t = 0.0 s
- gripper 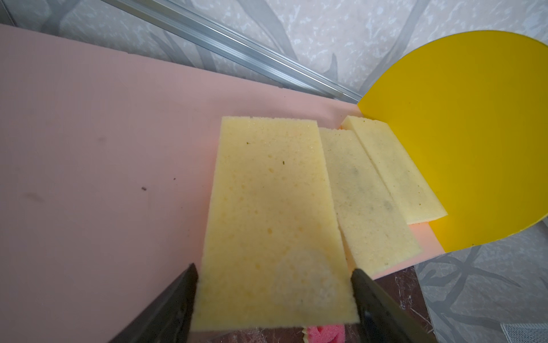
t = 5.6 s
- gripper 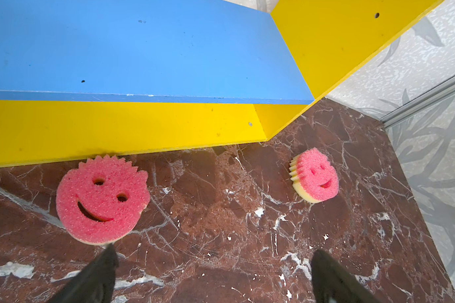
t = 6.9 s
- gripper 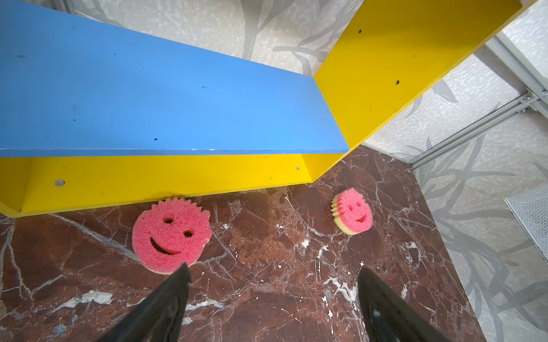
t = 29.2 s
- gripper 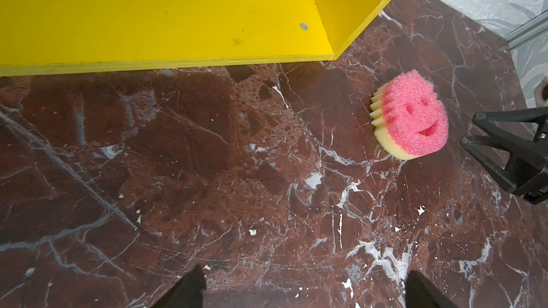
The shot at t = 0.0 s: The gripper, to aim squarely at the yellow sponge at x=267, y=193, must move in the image up.
